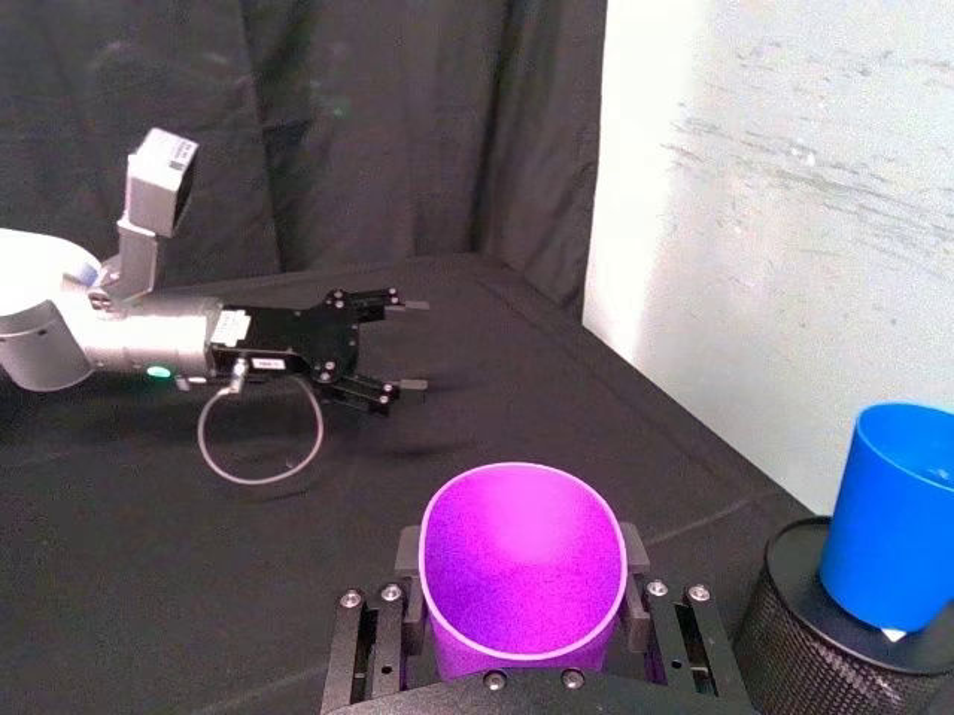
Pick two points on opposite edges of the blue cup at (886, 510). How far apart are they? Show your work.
Actual size ≈ 9.4 cm
Opposite edges: (886, 404), (886, 627)
Apparent size = 627 - 404 = 223 px
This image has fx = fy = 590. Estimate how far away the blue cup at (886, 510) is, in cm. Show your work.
Depth = focal length * actual size / apparent size = 590 * 9.4 / 223 = 24.9 cm
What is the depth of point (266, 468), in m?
0.47
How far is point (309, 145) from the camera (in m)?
0.76
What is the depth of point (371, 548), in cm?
40.0
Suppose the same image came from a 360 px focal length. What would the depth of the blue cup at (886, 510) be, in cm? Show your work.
Depth = focal length * actual size / apparent size = 360 * 9.4 / 223 = 15.2 cm
